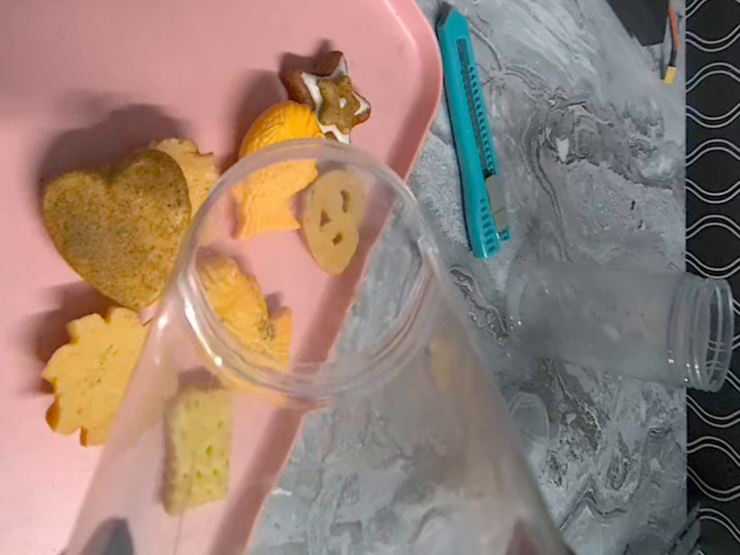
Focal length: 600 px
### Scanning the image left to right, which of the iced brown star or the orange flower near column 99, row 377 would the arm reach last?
The iced brown star.

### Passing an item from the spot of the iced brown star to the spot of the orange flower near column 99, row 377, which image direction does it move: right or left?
Left.

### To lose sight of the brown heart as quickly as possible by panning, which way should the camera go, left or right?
Right.

